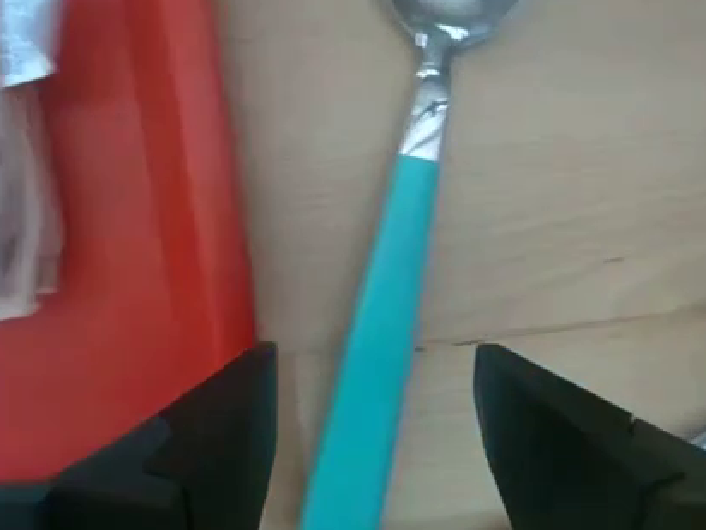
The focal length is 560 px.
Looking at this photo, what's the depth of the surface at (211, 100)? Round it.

5 in.

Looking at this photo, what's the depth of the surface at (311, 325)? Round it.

6 in.

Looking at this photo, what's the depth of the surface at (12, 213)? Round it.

5 in.

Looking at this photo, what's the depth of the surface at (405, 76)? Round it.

5 in.

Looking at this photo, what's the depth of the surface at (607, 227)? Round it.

6 in.

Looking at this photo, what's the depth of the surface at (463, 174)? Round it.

5 in.

